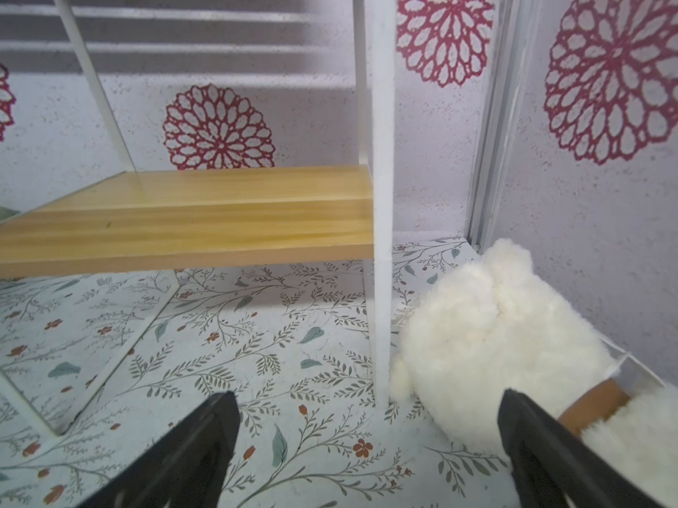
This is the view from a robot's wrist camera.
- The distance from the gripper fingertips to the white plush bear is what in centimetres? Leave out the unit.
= 15.2
